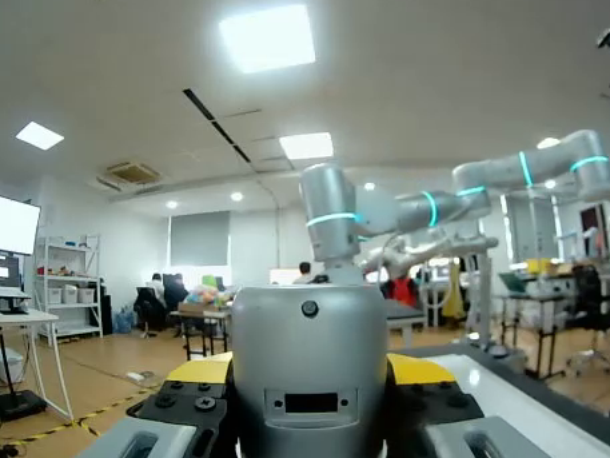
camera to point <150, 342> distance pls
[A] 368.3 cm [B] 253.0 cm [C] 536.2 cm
A
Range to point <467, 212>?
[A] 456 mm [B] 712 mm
B
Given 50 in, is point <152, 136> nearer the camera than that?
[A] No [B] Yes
A
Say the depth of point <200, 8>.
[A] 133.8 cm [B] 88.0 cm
A
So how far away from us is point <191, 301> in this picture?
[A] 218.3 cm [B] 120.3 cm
A
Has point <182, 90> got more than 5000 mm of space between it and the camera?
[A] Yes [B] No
B
